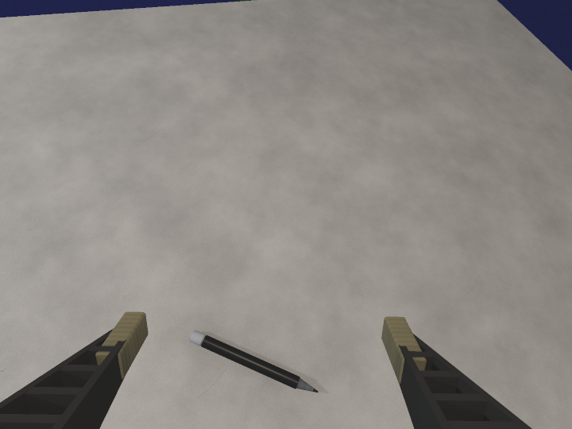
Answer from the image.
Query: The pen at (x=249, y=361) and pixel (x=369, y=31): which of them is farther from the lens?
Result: pixel (x=369, y=31)
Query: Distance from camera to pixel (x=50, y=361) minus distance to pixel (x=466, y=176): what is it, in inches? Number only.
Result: -5.3
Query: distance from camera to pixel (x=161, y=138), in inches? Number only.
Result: 13.4
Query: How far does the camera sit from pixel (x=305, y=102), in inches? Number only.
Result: 15.4
